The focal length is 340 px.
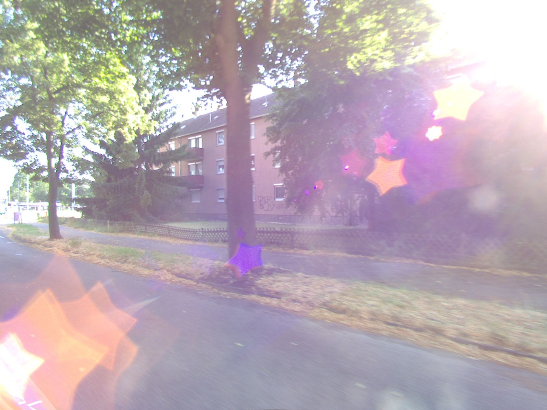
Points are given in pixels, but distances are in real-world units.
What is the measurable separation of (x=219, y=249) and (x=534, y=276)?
889 cm

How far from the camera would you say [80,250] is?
12523mm

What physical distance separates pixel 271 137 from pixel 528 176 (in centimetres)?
2255

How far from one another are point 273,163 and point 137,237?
47.3 ft

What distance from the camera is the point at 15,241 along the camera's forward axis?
18479mm

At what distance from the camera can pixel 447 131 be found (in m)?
10.0

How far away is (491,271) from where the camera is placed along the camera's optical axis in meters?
7.18

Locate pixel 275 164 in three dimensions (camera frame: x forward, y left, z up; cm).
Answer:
(2893, -20, 333)

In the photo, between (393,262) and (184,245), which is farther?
(184,245)

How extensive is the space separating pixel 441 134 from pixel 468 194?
337cm

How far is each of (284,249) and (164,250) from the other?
4457 mm

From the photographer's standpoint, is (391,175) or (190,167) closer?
(391,175)

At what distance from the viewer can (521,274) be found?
673cm

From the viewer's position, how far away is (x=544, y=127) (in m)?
8.41

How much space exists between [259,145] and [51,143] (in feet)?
56.0

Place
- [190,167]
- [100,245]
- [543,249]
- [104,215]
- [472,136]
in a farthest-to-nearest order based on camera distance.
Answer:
1. [190,167]
2. [104,215]
3. [100,245]
4. [472,136]
5. [543,249]

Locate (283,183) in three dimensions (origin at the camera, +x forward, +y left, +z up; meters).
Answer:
(12.43, -0.36, 0.74)

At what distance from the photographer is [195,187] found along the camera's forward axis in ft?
114

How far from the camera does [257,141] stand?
30.1 metres

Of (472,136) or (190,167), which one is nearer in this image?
(472,136)

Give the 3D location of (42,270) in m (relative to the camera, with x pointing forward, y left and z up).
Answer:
(8.90, 5.96, -1.66)

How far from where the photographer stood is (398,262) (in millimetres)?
8325

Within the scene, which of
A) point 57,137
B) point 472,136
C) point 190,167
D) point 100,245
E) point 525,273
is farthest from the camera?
point 190,167
